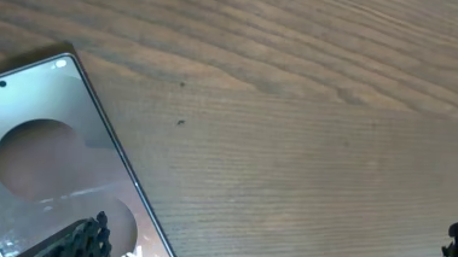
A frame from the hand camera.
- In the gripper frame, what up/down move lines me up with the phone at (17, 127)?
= down: 1.3 in
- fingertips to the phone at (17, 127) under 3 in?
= no
